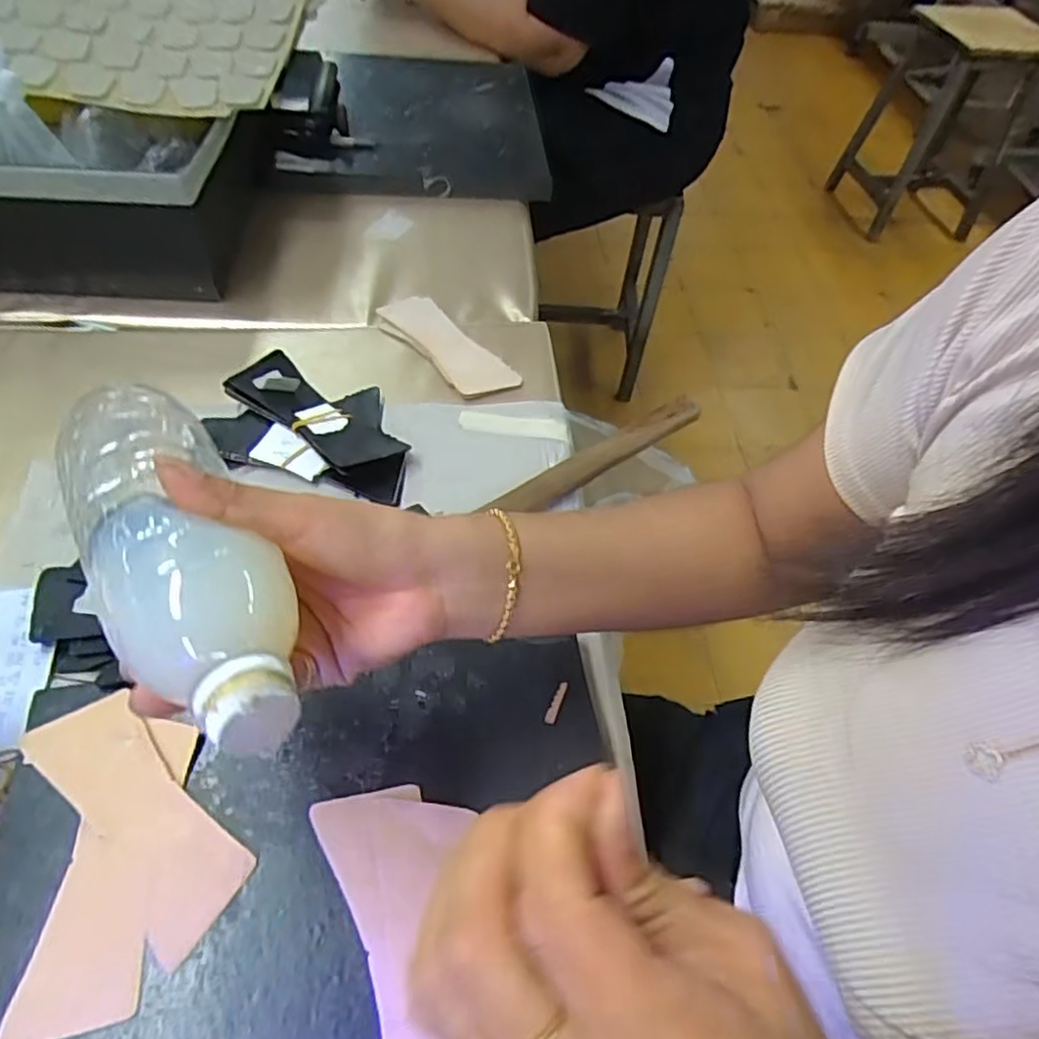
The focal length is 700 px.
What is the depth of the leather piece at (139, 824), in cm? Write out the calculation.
Opposite edges: (39, 727), (188, 954)
Real size ≈ 13.5 cm
Size in pixels = √((188 − 39)² + (954 − 727)²) = 272 px
Distance from the camera = focal length × real size / size in pixels = 700 × 13.5 / 272 = 34.7 cm
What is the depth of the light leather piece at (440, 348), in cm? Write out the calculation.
Opposite edges: (392, 302), (498, 391)
Real size ≈ 11.9 cm
Size in pixels = √((498 − 392)² + (391 − 302)²) = 138 px
Distance from the camera = focal length × real size / size in pixels = 700 × 11.9 / 138 = 60.4 cm
